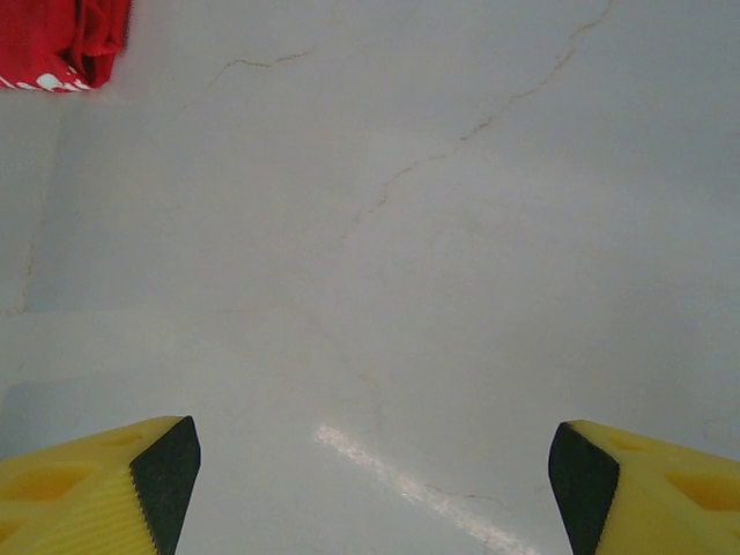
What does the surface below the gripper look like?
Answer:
It is a smooth, pale grey-white surface with faint marble-like veins.
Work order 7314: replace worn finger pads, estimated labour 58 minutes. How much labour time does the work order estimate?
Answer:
58 minutes
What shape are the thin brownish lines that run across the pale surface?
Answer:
They are irregular and wavy, like cracks or veins.
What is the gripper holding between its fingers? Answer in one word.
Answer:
Nothing
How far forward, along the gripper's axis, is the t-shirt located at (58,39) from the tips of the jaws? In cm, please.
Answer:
about 31.6 centimetres
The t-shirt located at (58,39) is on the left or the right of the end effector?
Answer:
left
